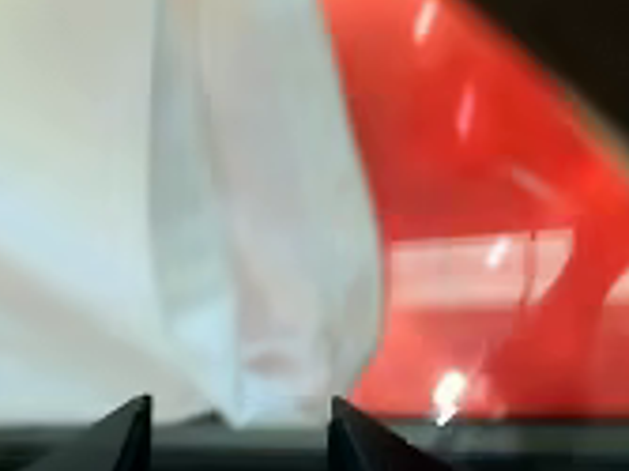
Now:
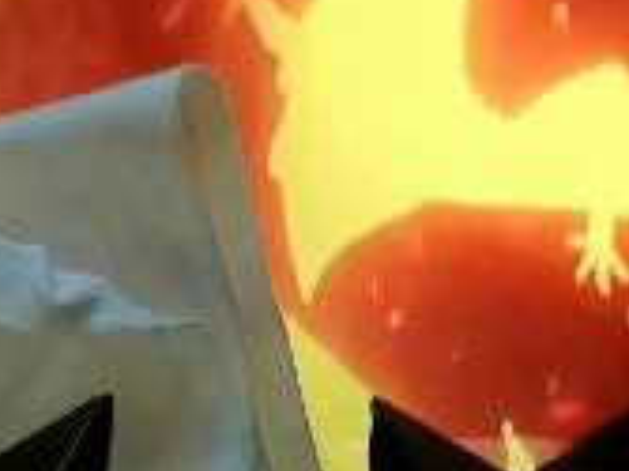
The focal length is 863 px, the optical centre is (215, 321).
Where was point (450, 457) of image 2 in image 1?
on the gripper
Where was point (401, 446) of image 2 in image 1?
on the gripper
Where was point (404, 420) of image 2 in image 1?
on the gripper
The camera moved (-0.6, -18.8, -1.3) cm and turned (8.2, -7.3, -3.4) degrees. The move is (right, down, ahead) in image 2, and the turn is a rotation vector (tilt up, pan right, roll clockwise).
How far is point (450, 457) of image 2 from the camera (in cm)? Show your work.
In image 1: it moves with the camera, so can't triangulate
Depth by eye: about 13.6 cm
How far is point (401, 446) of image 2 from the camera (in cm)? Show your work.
In image 1: it moves with the camera, so can't triangulate
Depth by eye: about 14.2 cm
